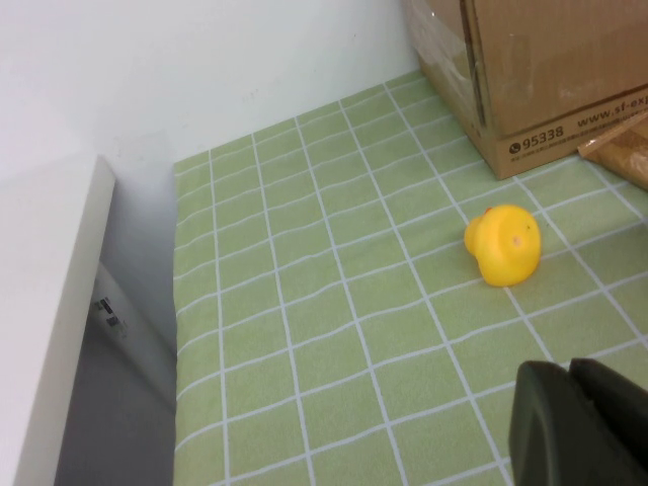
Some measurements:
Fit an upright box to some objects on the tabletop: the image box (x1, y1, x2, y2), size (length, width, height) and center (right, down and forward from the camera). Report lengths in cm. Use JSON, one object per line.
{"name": "yellow rubber duck", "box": [464, 205, 541, 287], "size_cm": [4.3, 3.2, 3.9], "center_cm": [11.0, 0.5, 37.1]}

